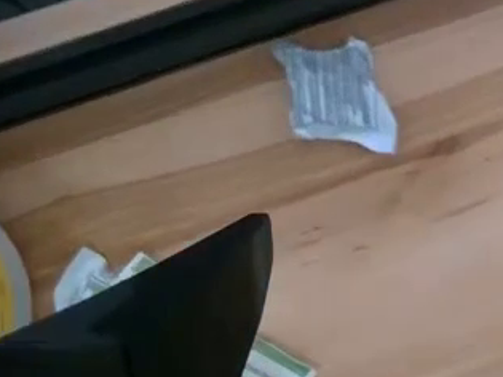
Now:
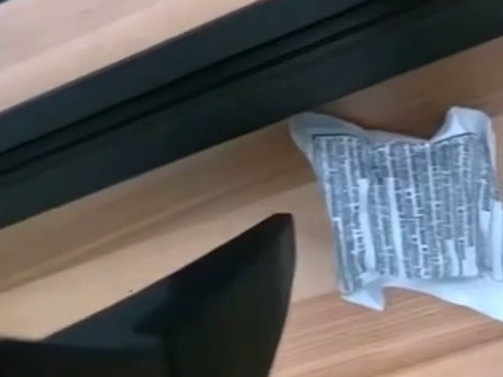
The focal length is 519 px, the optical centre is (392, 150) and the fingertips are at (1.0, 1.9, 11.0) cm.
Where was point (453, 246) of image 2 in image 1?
[350, 108]
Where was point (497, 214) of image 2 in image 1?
[372, 91]
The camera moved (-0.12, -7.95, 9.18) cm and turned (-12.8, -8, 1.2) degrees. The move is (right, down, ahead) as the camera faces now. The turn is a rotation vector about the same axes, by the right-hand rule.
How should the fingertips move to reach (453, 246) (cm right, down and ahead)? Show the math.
Same point in image 1: (350, 108)
Lens distortion: small
With the camera's turn undone = (350, 108) rotated by (12.8, 8, -1.2) degrees = (420, -13)
Disparity in y = -13 - 246 = -259 px
Pixels from centre = -13 - 150 = -163 px
Depth = (focal length · move down - pixels from centre · move ahead) / disparity = (519 · (-7.95) - (-163) · 9.18) / (-259) = (-4126.05 - (-1496.34)) / (-259) = -2629.71 / (-259) = 10.2 cm
Right of the camera = (x - centre x) · depth / focal length = (453 - 392) · 10.2 / 519 = 1.2 cm
Down from the camera = (y - centre y) · depth / focal length = (246 - 150) · 10.2 / 519 = 1.9 cm
Offset = (right, down, depth) - fingertips = (1.2, 1.9, 10.2) - (1.0, 1.9, 11.0) = (0.2, 0.0, -0.8) cm
If I closed now, would that point be between the fingertips? yes
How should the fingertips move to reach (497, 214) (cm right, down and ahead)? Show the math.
Same point in image 1: (372, 91)
Lens distortion: small
With the camera's turn undone = (372, 91) rotated by (12.8, 8, -1.2) degrees = (443, -33)
Disparity in y = -33 - 214 = -247 px
Pixels from centre = -33 - 150 = -183 px
Depth = (focal length · move down - pixels from centre · move ahead) / disparity = (519 · (-7.95) - (-183) · 9.18) / (-247) = (-4126.05 - (-1679.94)) / (-247) = -2446.11 / (-247) = 9.9 cm
Right of the camera = (x - centre x) · depth / focal length = (497 - 392) · 9.9 / 519 = 2.0 cm
Down from the camera = (y - centre y) · depth / focal length = (214 - 150) · 9.9 / 519 = 1.2 cm
Offset = (right, down, depth) - fingertips = (2.0, 1.2, 9.9) - (1.0, 1.9, 11.0) = (1.0, -0.7, -1.1) cm
If I closed now, would that point be between the fingertips? yes
